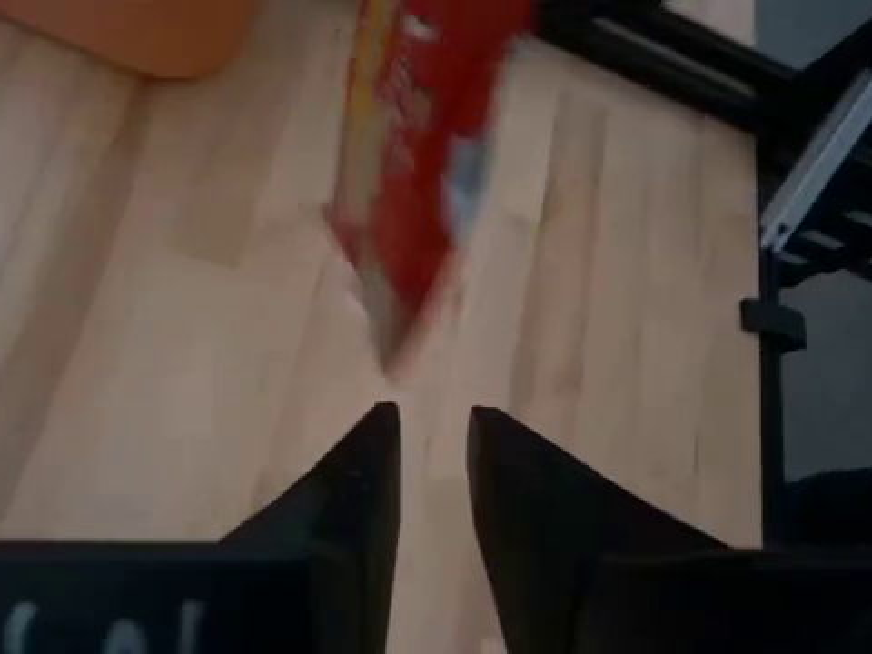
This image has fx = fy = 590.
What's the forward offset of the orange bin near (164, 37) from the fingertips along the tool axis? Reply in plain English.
The forward offset of the orange bin near (164, 37) from the gripper's fingertips along the gripper's axis is 25.0 cm.

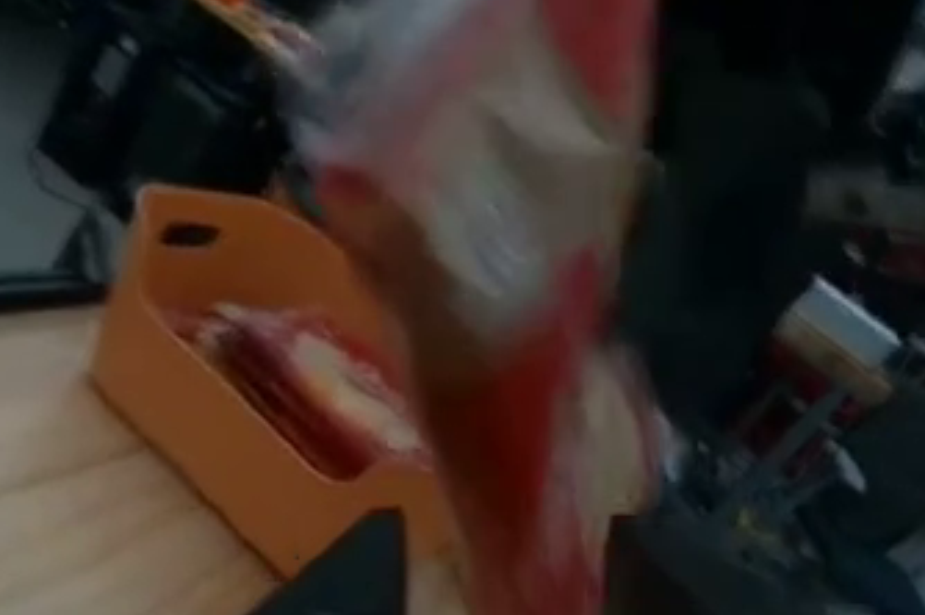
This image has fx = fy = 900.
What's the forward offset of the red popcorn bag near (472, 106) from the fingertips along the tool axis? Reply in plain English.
The forward offset of the red popcorn bag near (472, 106) from the gripper's fingertips along the gripper's axis is 1.1 cm.

